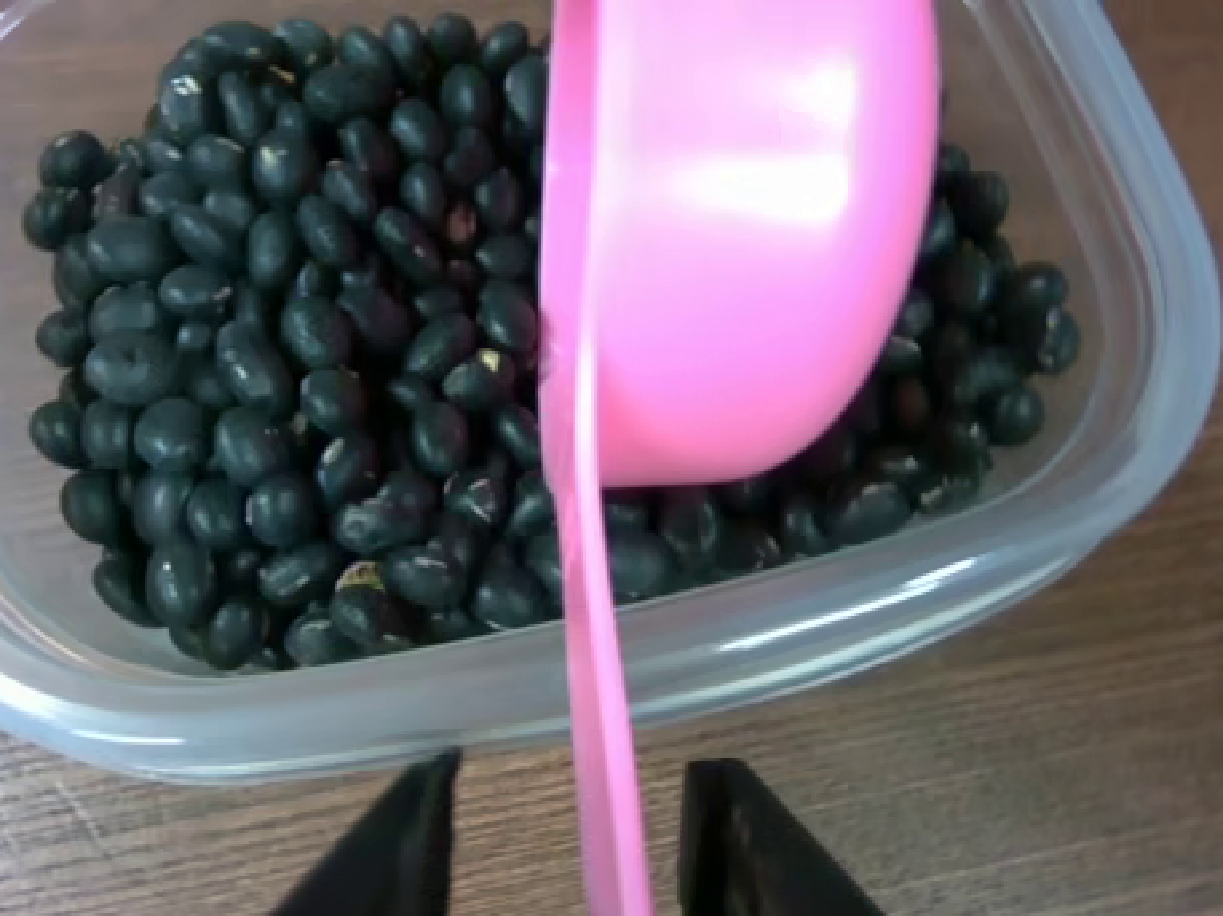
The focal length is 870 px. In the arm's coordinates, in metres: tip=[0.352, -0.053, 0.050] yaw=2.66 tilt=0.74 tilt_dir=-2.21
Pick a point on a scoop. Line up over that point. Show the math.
Scoop: at (742, 108)
Spot straight below the gripper: (535, 779)
Gap right in the image ≈ 0.009 m
Gap up in the image ≈ 0.059 m
Image right, in the arm's axes = (cos(yaw), sin(yaw)) = (cos(2.66), sin(2.66)) = (-0.886, 0.463)
Image up, in the arm's axes = (-sin(yaw), cos(yaw)) = (-0.463, -0.886)
Move = gap right × image right + gap up × image up = 0.009 × (-0.886, 0.463) + 0.059 × (-0.463, -0.886) = (-0.035, -0.048) m
Goal = tip + move = (0.352, -0.053) + (-0.035, -0.048) = (0.317, -0.101) m
Length of the move = √((-0.035)² + (-0.048)²) = 0.059 m
Lined up already (within 0.02 m)? 0.059 ≥ 0.02, so no
